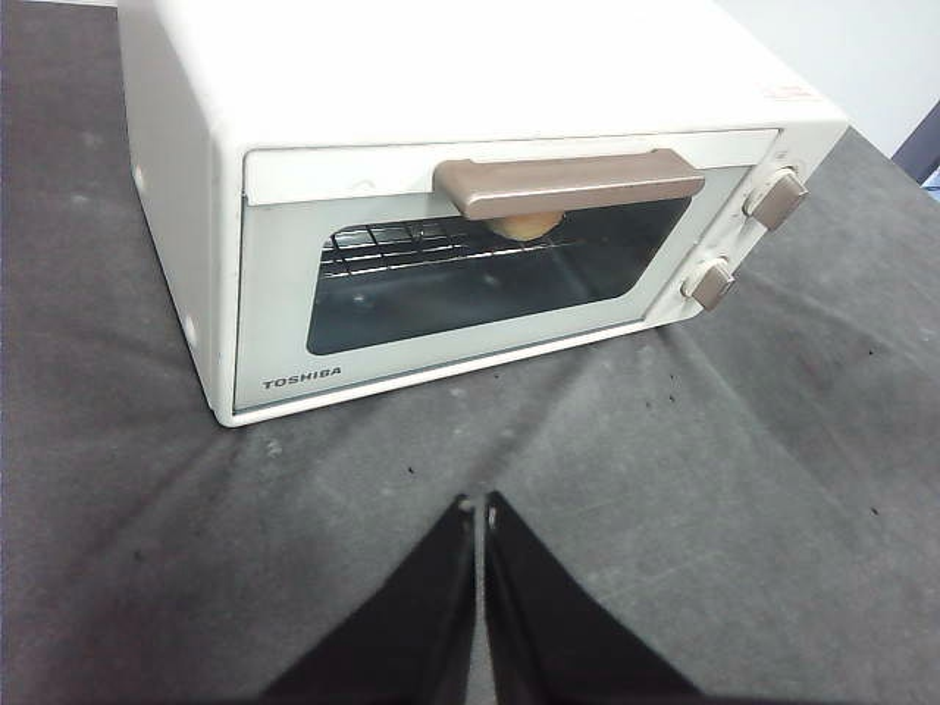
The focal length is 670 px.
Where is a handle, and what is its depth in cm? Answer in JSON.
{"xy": [494, 190], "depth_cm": 26.5}
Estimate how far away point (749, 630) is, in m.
0.393
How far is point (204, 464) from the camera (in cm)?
35.5
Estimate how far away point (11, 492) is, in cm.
31.7
